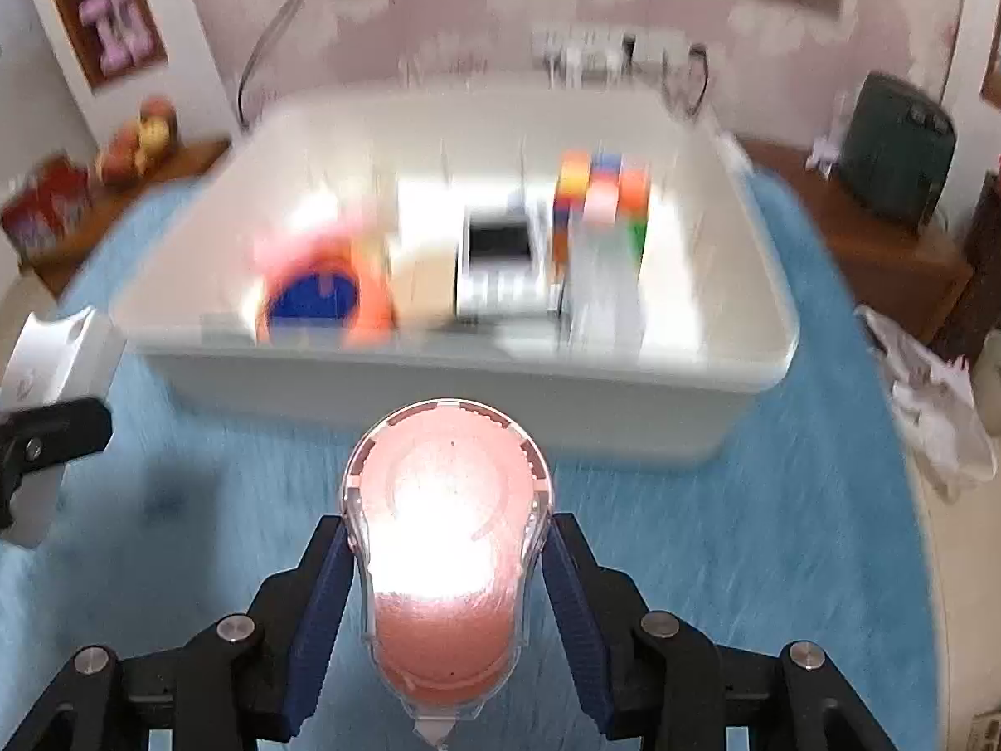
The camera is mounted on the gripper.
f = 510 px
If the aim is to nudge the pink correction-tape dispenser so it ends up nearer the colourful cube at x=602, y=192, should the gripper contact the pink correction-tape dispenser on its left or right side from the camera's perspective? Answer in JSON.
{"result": "left"}
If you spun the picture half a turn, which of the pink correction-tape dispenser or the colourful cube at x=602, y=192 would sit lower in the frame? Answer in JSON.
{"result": "the colourful cube"}
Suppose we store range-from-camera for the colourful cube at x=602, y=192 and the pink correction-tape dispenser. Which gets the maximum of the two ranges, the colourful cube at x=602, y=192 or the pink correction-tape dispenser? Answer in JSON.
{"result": "the colourful cube"}
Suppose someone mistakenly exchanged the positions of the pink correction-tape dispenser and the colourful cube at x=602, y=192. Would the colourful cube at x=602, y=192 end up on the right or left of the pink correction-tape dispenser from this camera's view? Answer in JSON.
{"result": "left"}
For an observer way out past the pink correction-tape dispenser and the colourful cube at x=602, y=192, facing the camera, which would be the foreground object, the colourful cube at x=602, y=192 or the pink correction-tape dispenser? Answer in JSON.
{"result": "the colourful cube"}
